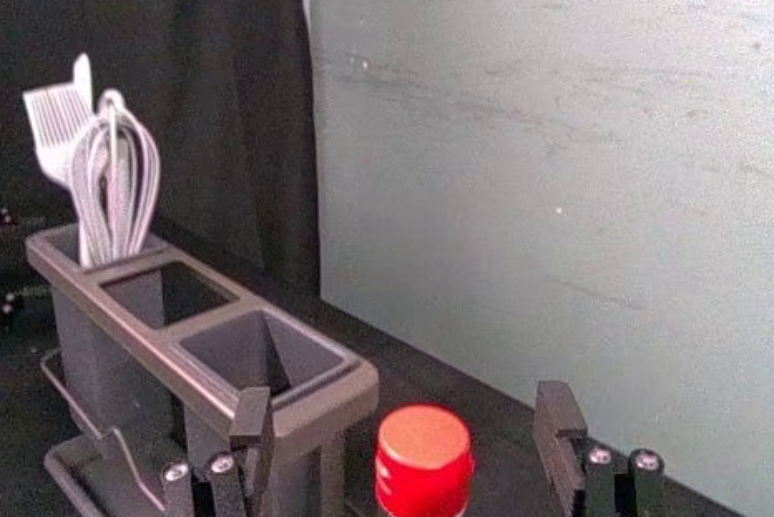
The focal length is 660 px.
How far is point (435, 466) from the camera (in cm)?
19.0
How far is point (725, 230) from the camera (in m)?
0.632
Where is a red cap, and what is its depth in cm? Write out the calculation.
Position in the image: (424, 462)
Endpoints: (376, 465), (472, 465)
Size in the image = 472 - 376 = 96 px
Physical size: about 2.9 cm
Distance = focal length * physical size / size in the image = 660 * 2.9 / 96 = 19.9 cm
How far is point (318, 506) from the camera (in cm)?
24.4
